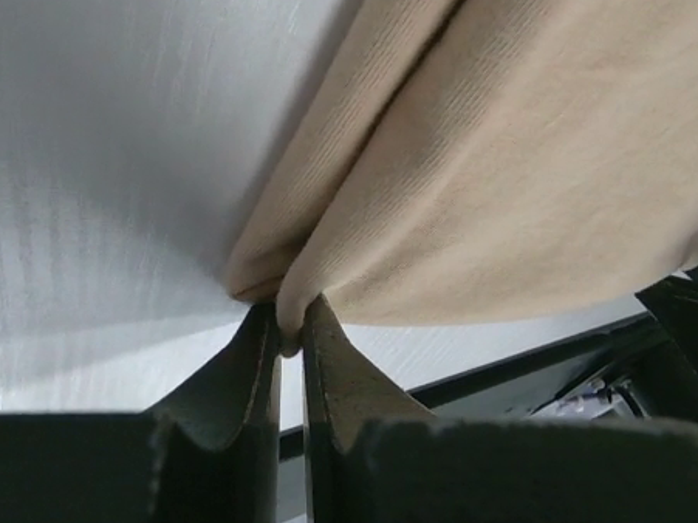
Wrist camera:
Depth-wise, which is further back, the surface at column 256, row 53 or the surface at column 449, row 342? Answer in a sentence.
Between the surface at column 449, row 342 and the surface at column 256, row 53, the one that lies farther from the camera is the surface at column 449, row 342.

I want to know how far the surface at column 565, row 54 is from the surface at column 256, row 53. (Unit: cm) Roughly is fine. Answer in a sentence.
Between the surface at column 565, row 54 and the surface at column 256, row 53, the distance is 6 cm.

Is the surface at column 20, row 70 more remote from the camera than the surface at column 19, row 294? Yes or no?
No.

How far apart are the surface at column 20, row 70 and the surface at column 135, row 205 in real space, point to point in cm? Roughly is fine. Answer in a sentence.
From the surface at column 20, row 70 to the surface at column 135, row 205 it is 4 cm.

